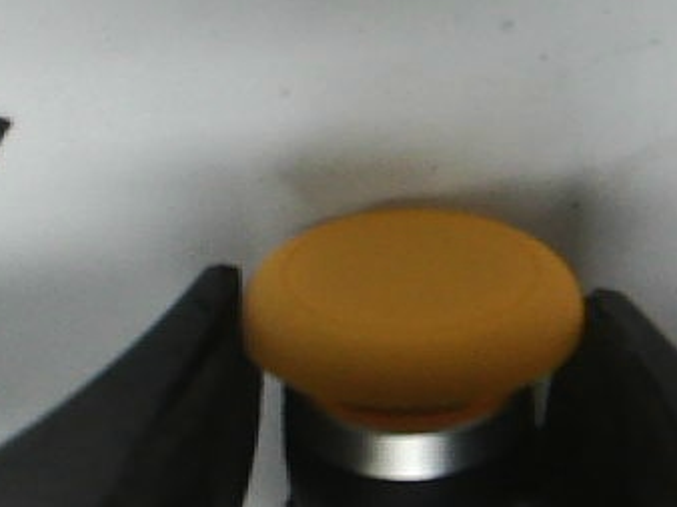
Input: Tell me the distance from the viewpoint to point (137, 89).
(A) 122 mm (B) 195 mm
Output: (A)
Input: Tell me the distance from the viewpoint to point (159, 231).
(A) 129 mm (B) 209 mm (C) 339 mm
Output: (A)
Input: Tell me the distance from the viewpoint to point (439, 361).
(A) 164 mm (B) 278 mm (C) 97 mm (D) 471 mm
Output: (C)
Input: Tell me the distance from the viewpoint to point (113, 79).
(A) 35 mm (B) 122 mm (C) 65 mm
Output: (B)
